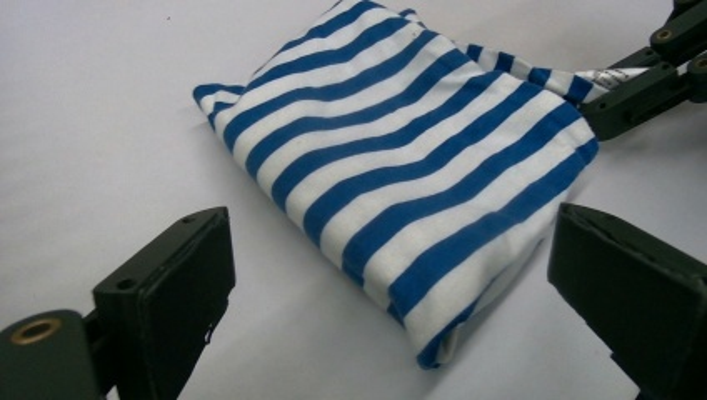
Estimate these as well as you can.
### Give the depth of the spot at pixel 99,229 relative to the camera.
~14.3 cm

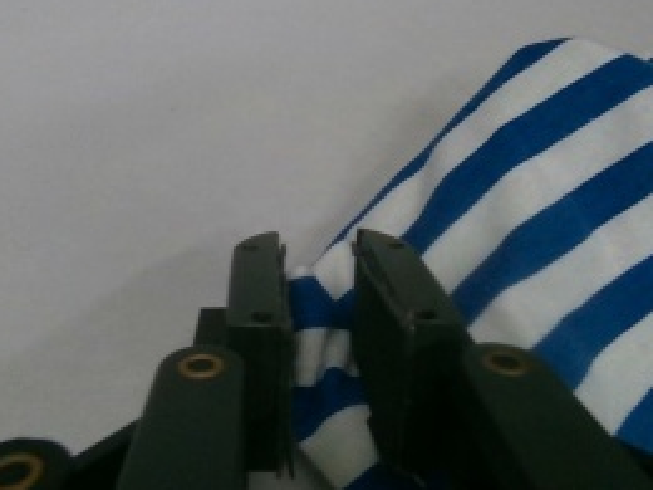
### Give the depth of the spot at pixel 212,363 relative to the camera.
~6.7 cm

